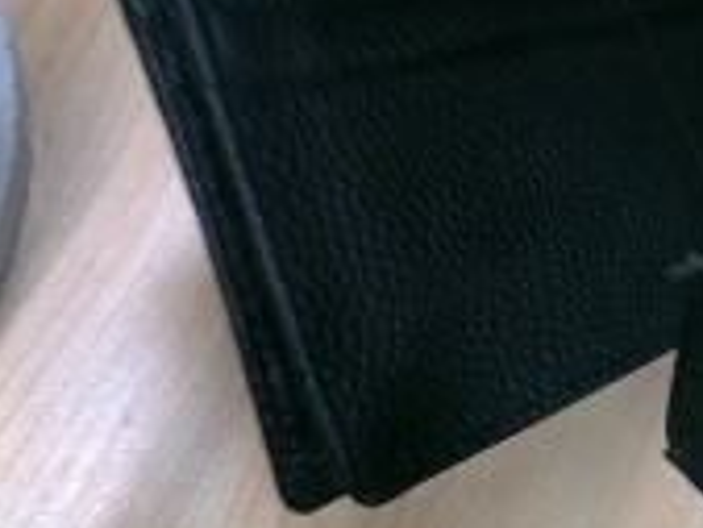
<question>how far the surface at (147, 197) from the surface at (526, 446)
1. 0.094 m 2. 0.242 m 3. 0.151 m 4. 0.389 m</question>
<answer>1</answer>
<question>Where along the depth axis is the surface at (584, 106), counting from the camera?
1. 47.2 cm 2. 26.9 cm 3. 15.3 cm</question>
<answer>3</answer>
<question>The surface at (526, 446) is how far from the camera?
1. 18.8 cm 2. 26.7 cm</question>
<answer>1</answer>
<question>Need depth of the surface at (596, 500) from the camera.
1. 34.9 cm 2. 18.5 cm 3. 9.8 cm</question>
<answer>2</answer>
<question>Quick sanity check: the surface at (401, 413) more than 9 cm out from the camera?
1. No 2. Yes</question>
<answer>2</answer>
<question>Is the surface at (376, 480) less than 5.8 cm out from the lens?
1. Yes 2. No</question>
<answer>2</answer>
